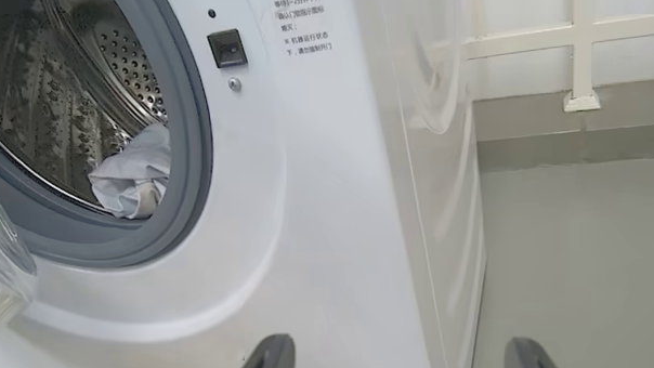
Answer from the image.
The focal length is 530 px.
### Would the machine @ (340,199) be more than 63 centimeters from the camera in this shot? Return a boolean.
False

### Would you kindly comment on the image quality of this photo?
The scene is brightly lit, but the image is somewhat soft.

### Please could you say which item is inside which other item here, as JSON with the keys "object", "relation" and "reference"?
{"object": "pale fabric", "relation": "in", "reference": "washing machine drum"}

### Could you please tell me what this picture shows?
A white front-loading washing machine stands with its door open and some pale fabric in the drum, beside a grey floor and a pale railing, with two dark gripper tips at the bottom edge.

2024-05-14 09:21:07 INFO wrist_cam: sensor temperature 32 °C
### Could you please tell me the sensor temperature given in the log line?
32 °C

